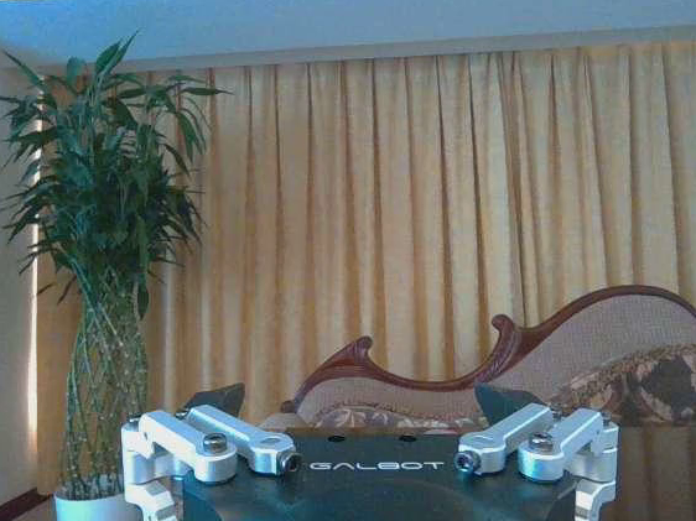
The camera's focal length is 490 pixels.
Query: What's the straight distance from the surface at (356, 110) over to the surface at (473, 328)?
Result: 1.30 m.
Query: In this picture, how far from the camera is the surface at (590, 43)?
Result: 2.61 m.
Query: depth from camera for the surface at (266, 42)
Result: 2.44 m.
Query: What depth does the camera see the surface at (639, 114) at?
Result: 2.57 m.
Query: Estimate how far the surface at (435, 69) lies from the surface at (639, 114) in the physical scene.
Result: 1.08 m.
